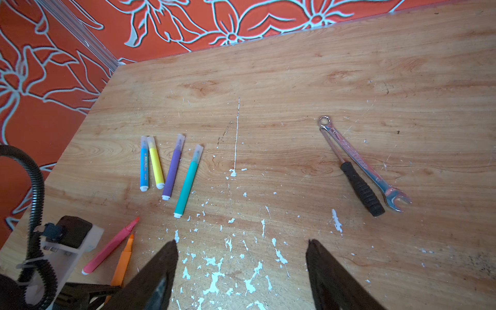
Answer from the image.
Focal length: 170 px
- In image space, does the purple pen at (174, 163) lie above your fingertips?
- yes
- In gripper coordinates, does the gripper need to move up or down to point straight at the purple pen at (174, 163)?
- down
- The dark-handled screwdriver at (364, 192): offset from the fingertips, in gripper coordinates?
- right: 16.3 centimeters, down: 6.1 centimeters, forward: 11.7 centimeters
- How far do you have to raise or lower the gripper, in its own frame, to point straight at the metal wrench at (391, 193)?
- down: 6.4 centimeters
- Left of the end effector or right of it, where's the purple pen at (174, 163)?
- left
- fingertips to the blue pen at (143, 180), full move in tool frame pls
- left: 20.1 centimeters, down: 12.7 centimeters, forward: 23.7 centimeters
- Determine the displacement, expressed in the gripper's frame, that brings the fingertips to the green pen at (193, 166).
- left: 9.1 centimeters, down: 9.2 centimeters, forward: 23.0 centimeters
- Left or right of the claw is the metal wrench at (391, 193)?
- right
